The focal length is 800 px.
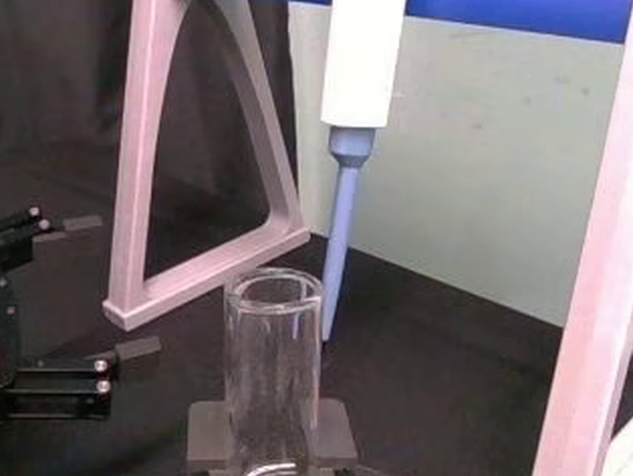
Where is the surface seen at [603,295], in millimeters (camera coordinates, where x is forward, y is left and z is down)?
(289, -97, 19)

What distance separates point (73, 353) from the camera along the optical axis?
47.2cm

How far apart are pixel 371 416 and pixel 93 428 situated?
14.8cm

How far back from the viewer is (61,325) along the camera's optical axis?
500mm

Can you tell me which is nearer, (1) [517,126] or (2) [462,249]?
(1) [517,126]

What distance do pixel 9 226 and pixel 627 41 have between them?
0.256 m

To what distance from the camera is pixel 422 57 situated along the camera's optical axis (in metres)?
0.819

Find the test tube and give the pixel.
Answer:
(271, 370)

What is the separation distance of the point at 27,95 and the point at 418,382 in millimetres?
496

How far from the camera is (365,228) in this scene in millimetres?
976

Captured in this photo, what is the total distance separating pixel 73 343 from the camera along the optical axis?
1.582 feet

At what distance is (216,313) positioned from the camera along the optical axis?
0.519 metres

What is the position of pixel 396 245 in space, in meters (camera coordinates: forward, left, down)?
(0.956, -0.090, 0.007)

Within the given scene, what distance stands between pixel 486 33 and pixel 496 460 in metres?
0.466

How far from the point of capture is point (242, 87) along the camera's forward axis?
0.522 meters

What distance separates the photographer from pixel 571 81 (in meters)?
0.732

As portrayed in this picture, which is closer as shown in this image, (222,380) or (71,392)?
(71,392)

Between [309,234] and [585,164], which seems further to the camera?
[585,164]
